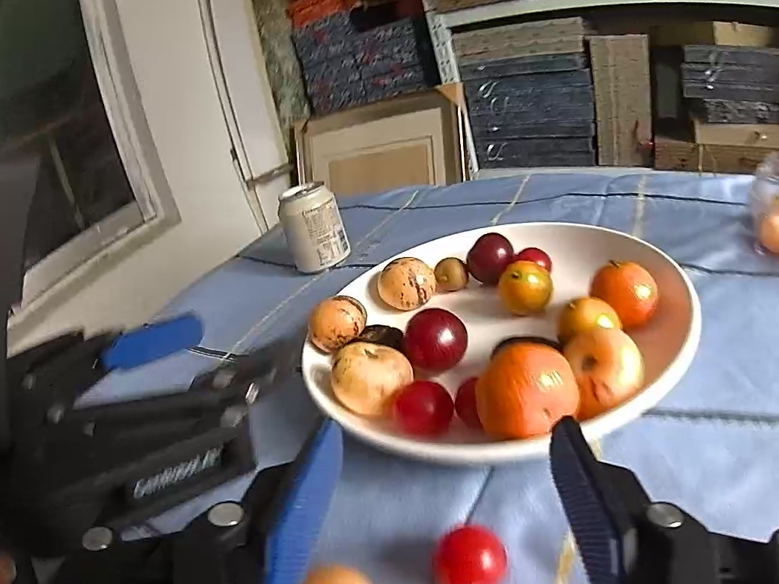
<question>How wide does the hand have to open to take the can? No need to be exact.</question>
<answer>62 mm</answer>
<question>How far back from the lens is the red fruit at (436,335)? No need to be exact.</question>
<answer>274 mm</answer>
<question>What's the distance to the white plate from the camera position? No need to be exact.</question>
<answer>240 mm</answer>
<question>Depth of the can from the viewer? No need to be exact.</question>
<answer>456 mm</answer>
